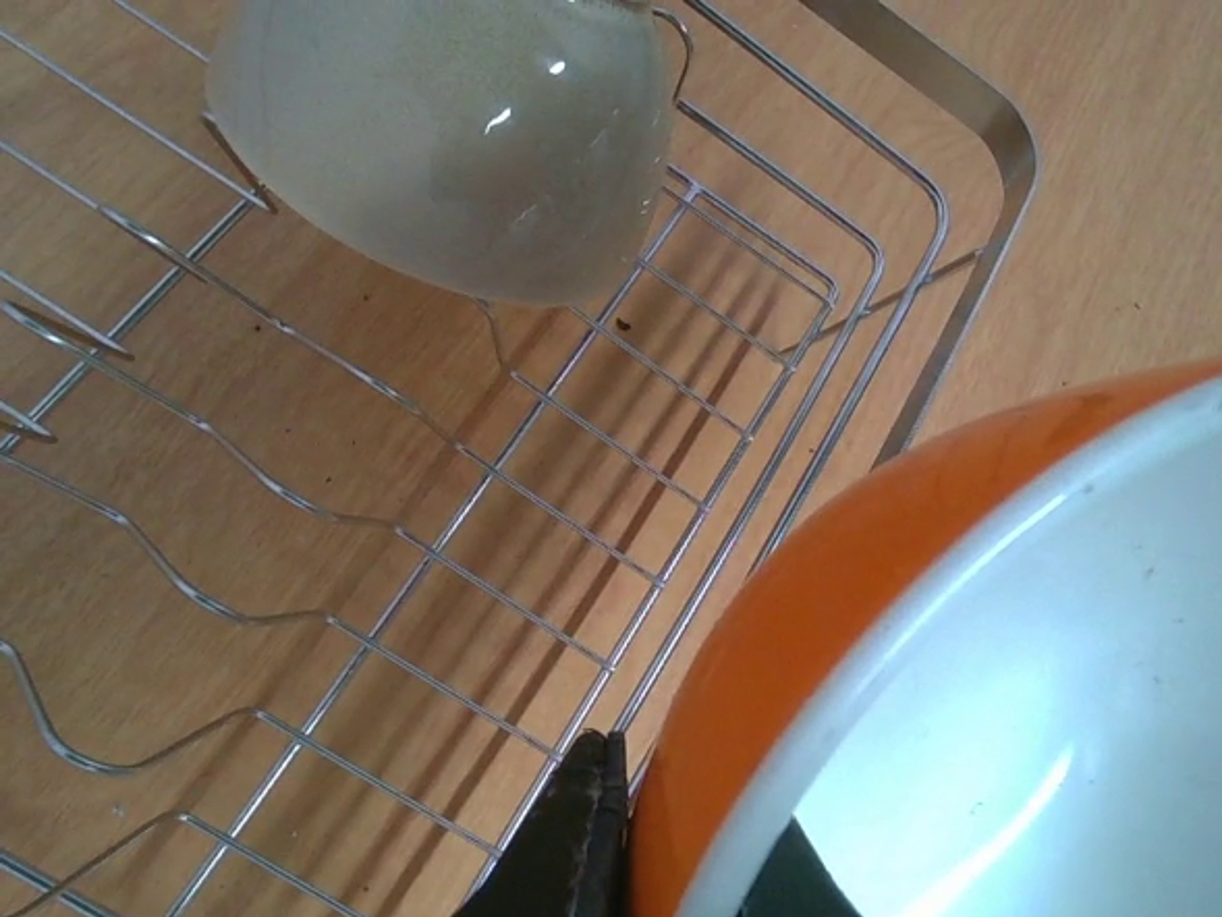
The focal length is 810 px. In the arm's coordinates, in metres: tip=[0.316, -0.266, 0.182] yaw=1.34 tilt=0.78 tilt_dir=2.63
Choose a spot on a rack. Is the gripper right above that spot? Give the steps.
Rack: pixel (743, 382)
Spot straight below the gripper: (662, 779)
Error right in the image ~ 0.075 m
Error up in the image ~ 0.132 m
Image right, in the arm's axes = (cos(yaw), sin(yaw)) = (cos(1.34), sin(1.34)) = (0.229, 0.973)
Image up, in the arm's axes = (-sin(yaw), cos(yaw)) = (-0.973, 0.229)
Move = error right * image right + error up * image up = 0.075 * (0.229, 0.973) + 0.132 * (-0.973, 0.229) = (-0.111, 0.103) m
Target = tip + move = (0.316, -0.266) + (-0.111, 0.103) = (0.205, -0.163) m
Length of the move = sqrt((-0.111)**2 + 0.103**2) = 0.151 m
Lined up (within 0.02 m)? 0.151 >= 0.02, so no
